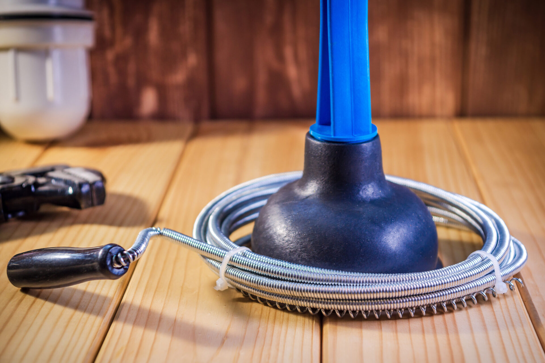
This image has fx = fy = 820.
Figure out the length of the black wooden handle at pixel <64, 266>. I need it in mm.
About 79 millimetres.
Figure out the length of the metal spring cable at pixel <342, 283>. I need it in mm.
About 270 millimetres.
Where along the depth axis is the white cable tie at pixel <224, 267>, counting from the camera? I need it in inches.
About 22.3 inches.
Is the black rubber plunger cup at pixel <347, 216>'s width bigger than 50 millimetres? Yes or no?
Yes.
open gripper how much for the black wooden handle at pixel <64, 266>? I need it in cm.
About 2.5 centimetres.
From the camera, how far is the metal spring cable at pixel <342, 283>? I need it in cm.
About 53.1 centimetres.
